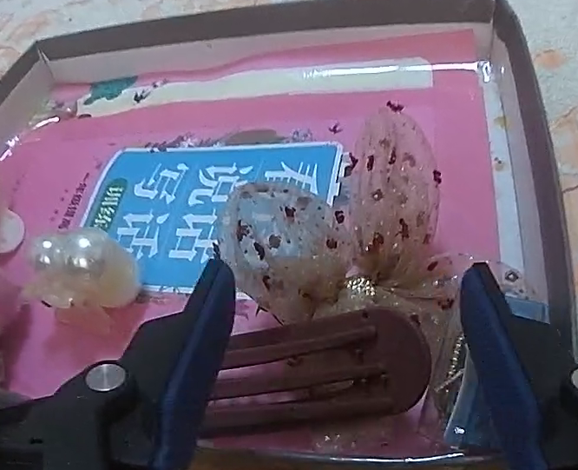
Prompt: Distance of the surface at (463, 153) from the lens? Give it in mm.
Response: 222 millimetres

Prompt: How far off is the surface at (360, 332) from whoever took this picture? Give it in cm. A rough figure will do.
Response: 14 centimetres

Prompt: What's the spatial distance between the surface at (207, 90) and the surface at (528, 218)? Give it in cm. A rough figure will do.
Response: 19 centimetres

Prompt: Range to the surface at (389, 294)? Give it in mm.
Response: 162 millimetres

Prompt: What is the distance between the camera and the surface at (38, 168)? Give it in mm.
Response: 284 millimetres

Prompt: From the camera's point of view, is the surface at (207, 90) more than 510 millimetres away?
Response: no

